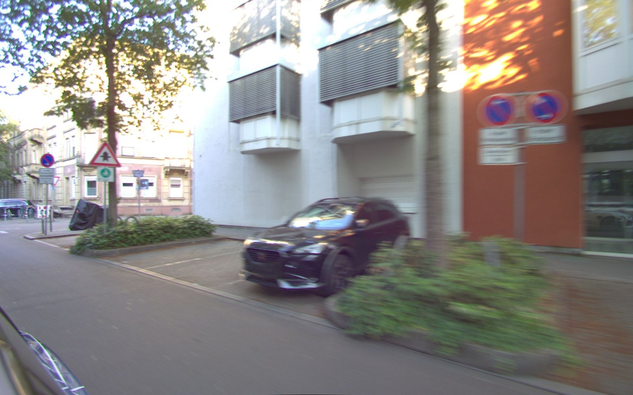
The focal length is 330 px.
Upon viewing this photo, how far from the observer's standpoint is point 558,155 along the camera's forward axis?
26.7 feet

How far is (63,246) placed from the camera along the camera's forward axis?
1117 centimetres

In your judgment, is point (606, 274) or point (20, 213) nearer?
point (606, 274)

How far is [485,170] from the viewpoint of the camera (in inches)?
359

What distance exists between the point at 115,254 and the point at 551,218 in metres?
11.5

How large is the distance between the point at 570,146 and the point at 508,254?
17.1ft

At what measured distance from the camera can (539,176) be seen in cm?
835

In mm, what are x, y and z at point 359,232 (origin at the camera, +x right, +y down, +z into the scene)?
(816, 605, 5647)

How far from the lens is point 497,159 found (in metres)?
5.99

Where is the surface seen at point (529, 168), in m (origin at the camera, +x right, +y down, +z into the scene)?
(5.61, -0.71, 8.47)

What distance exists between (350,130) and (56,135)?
33.7 m

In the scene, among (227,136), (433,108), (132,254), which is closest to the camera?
(433,108)

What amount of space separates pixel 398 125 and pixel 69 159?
3155 cm

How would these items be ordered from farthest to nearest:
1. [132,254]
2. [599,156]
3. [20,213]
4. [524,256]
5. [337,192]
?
[20,213] > [337,192] > [132,254] > [599,156] > [524,256]

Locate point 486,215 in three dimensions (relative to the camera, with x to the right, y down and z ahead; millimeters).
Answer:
(4816, 514, 9082)

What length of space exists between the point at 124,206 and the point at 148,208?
1.94 meters

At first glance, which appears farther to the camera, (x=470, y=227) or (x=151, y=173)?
(x=151, y=173)

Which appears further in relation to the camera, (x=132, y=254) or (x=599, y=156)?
(x=132, y=254)

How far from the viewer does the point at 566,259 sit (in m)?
7.43

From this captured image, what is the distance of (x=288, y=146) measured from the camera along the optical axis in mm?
12483

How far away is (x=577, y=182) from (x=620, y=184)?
894cm

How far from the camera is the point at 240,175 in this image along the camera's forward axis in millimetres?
15112

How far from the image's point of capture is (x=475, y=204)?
30.4ft
